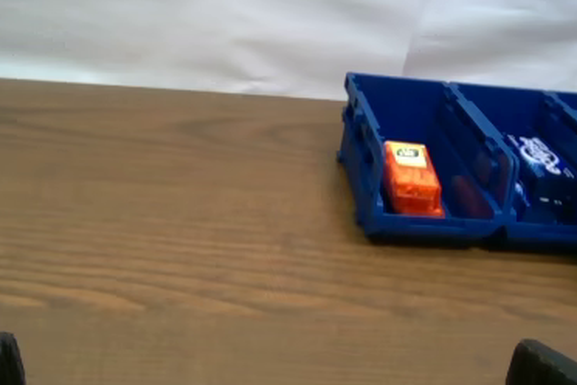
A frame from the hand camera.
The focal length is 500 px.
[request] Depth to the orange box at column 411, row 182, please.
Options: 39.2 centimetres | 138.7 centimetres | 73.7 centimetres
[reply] 39.2 centimetres
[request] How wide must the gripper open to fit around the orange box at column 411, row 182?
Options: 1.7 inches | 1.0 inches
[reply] 1.7 inches
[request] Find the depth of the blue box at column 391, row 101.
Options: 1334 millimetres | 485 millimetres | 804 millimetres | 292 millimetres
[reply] 485 millimetres
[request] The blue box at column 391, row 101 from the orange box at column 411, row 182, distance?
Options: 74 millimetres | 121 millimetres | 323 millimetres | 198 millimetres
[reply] 121 millimetres
